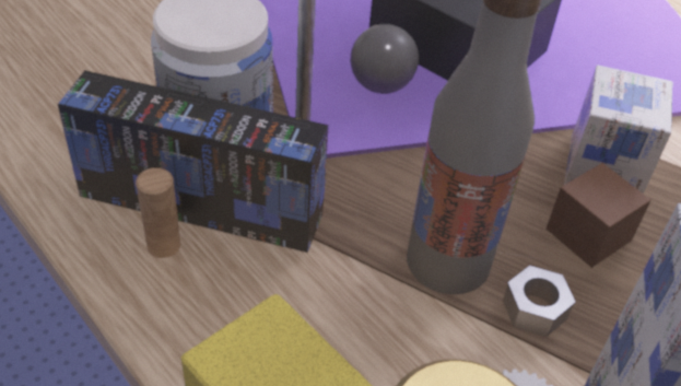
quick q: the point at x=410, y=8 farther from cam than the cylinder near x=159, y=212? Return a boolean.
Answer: true
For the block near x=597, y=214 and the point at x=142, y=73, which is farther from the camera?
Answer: the point at x=142, y=73
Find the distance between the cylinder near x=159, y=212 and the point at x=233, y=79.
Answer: 4 inches
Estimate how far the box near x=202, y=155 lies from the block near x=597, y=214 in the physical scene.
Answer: 11 inches
